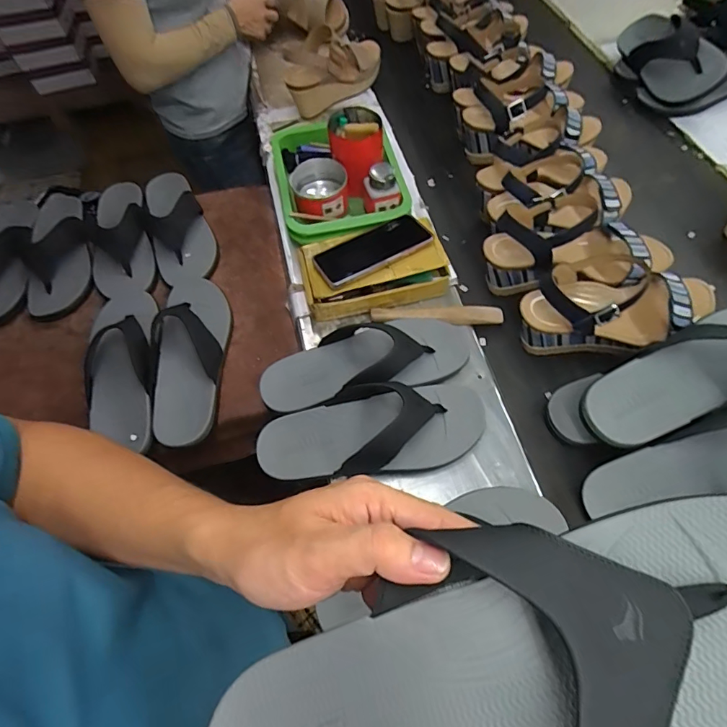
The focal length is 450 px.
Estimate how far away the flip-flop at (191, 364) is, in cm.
66.7
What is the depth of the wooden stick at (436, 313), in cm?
64.3
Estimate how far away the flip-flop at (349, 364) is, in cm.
58.3
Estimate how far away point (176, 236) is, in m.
0.787
